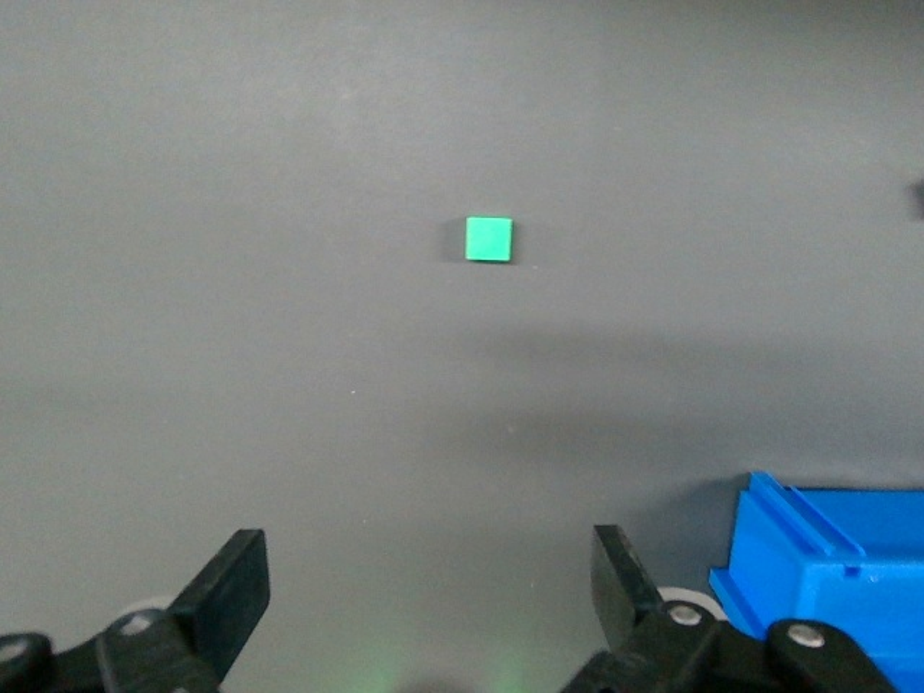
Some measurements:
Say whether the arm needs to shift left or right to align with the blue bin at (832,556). right
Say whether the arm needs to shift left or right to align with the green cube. right
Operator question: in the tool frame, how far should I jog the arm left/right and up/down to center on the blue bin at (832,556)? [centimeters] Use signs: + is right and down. (28.6, 11.4)
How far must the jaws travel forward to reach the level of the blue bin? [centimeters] 24.6
